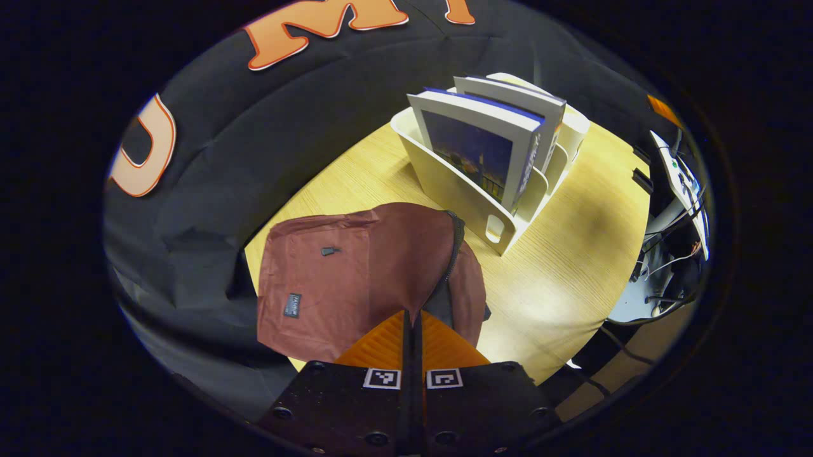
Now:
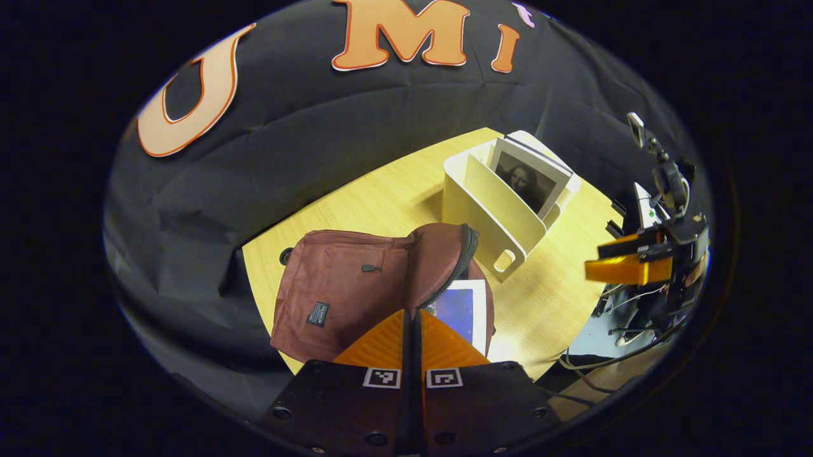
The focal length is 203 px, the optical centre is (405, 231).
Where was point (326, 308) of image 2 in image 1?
[298, 299]
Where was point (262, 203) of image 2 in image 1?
[244, 206]
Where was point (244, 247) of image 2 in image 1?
[246, 249]
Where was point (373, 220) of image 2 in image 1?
[351, 199]
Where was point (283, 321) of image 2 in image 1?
[265, 316]
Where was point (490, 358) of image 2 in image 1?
[492, 355]
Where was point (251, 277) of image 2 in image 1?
[254, 275]
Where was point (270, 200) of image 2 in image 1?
[251, 201]
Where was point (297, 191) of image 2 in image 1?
[274, 186]
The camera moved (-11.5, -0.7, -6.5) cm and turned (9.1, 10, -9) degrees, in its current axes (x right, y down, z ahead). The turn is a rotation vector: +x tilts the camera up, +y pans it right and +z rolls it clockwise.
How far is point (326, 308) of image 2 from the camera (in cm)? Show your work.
In image 1: (298, 299)
Lens distortion: too large to triangulate
Estimated depth ≈ 31.8 cm
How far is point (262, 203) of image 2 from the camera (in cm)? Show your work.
In image 1: (244, 206)
Lens distortion: too large to triangulate
Estimated depth ≈ 40.0 cm
